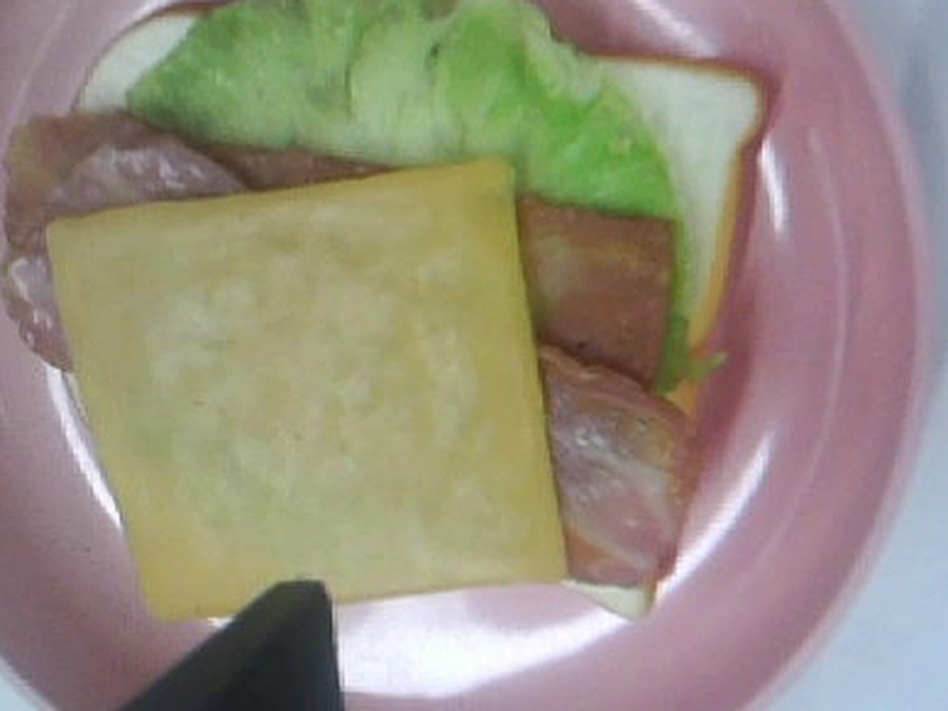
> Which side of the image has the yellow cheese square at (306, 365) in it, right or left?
left
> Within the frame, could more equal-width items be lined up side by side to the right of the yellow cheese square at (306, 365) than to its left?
yes
